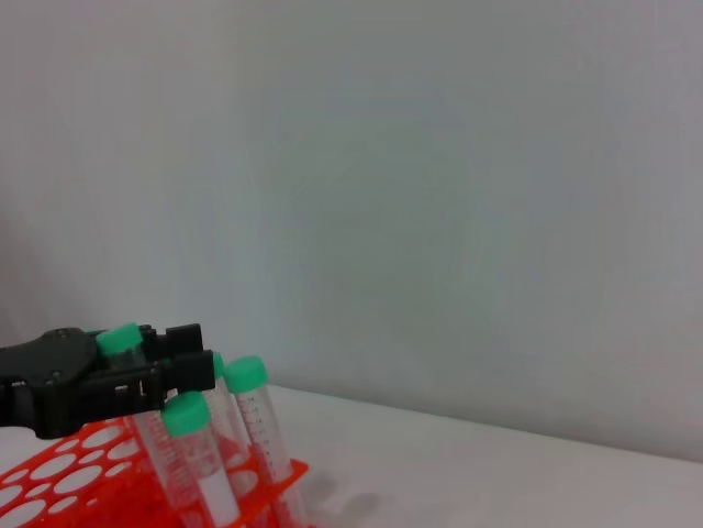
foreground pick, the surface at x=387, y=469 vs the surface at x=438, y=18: the surface at x=438, y=18
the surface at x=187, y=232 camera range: 55.2 centimeters
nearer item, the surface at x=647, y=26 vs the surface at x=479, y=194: the surface at x=647, y=26
